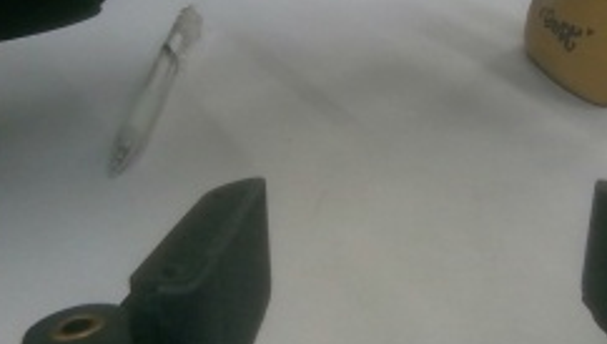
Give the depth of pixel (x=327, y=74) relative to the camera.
0.303 meters
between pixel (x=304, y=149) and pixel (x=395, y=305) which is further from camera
Pixel (x=304, y=149)
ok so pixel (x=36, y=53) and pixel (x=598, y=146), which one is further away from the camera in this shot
Pixel (x=36, y=53)
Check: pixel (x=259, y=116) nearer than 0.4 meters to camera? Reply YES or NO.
YES
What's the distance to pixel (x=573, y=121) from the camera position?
0.263 meters
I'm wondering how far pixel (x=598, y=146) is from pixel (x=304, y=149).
0.142 meters
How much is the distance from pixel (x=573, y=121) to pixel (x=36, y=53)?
0.296 meters
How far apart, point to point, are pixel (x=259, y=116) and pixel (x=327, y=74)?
0.051 meters
